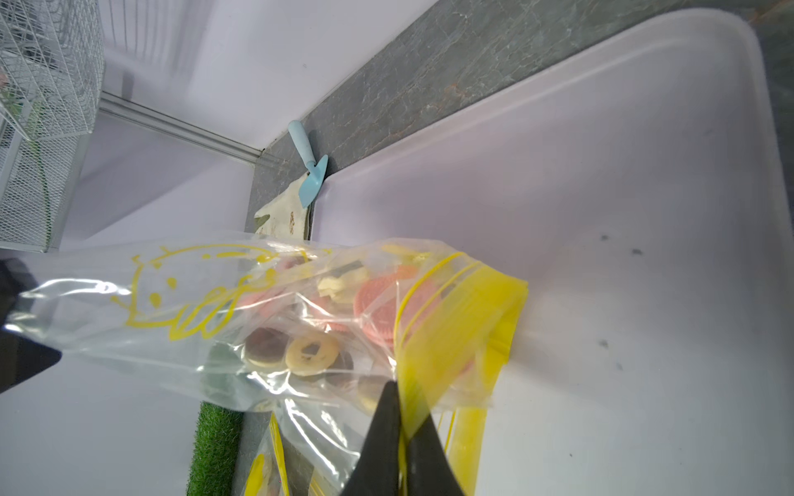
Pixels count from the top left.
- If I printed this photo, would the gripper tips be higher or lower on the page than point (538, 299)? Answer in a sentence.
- In the photo, the gripper tips appear lower than point (538, 299).
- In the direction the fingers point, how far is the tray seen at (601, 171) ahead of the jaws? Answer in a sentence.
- Measured along the approach axis, the fingertips are short of the tray seen at (601, 171) by 0.091 m.
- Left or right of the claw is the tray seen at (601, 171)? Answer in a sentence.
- Horizontally, the tray seen at (601, 171) is offset from the gripper to the right.
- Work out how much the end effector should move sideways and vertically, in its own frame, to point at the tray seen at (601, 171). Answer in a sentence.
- Aligning the claw with the tray seen at (601, 171) in gripper coordinates takes 0.110 m right and 0.051 m up.
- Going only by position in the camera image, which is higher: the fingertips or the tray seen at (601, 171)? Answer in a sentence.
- In the camera image, the tray seen at (601, 171) appears higher than the fingertips.
